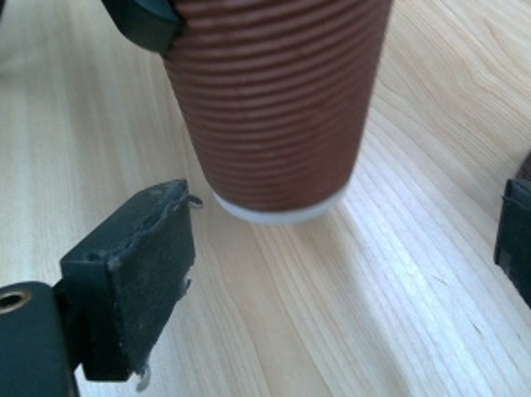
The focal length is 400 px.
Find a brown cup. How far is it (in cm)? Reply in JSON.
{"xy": [272, 57], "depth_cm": 10.0}
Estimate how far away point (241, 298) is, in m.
0.189
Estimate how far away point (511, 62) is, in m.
0.261
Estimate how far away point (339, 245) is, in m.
0.199
